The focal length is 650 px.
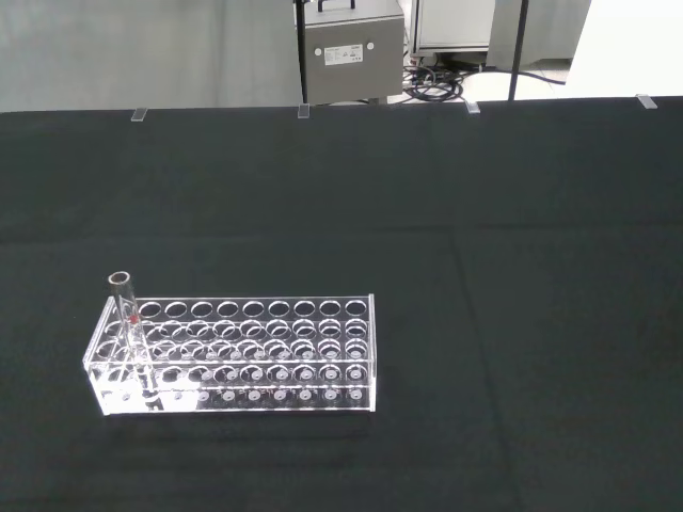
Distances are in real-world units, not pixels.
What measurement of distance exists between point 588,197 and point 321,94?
136.2cm

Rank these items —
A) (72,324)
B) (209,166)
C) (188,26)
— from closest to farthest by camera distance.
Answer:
1. (72,324)
2. (209,166)
3. (188,26)

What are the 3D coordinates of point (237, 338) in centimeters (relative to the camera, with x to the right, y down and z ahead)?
(-10.4, 7.9, 63.3)

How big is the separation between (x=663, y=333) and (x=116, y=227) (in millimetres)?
640

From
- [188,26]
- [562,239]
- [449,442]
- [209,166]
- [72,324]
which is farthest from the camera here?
[188,26]

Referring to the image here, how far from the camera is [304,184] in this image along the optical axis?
0.892 meters

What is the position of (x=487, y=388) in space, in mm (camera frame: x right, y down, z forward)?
(136, 126, 623)

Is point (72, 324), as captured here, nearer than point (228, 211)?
Yes

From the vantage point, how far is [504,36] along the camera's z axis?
2.639 meters

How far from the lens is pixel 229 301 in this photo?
665 millimetres

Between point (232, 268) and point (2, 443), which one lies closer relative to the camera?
point (2, 443)

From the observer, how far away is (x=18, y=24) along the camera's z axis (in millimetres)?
1352

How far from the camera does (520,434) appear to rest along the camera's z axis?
0.584 metres

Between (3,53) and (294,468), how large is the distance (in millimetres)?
1196

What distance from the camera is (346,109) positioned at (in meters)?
1.053

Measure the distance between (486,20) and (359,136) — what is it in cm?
183.6

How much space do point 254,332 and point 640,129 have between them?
0.692 m

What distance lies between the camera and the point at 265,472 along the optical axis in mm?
558

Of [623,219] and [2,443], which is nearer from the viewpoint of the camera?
[2,443]

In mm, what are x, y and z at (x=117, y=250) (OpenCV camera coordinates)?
(-272, -8, 787)

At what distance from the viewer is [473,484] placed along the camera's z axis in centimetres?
54.8

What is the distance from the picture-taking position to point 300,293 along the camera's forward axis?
72.6 cm
